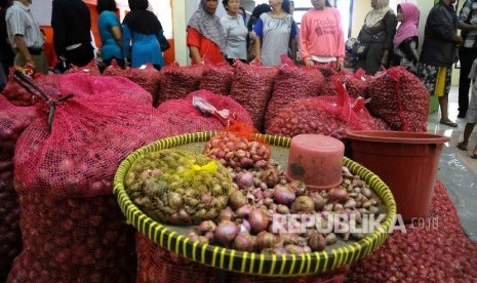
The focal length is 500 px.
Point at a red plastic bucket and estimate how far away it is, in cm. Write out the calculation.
Position in the image: (402, 165)
Edge pixels: (367, 130), (432, 196)
Size in pixels = √((432 − 367)² + (196 − 130)²) = 93 px
True size ≈ 24.0 cm
Distance = focal length × true size ÷ size in pixels = 500 × 24.0 ÷ 93 = 129.0 cm
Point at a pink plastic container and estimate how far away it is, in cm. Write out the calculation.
Position in the image: (316, 161)
Edge pixels: (291, 143), (342, 179)
Size in pixels = √((342 − 291)² + (179 − 143)²) = 62 px
True size ≈ 14.1 cm
Distance = focal length × true size ÷ size in pixels = 500 × 14.1 ÷ 62 = 113.7 cm
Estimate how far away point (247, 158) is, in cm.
122.7
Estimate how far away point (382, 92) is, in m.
1.630
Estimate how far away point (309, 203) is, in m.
1.038
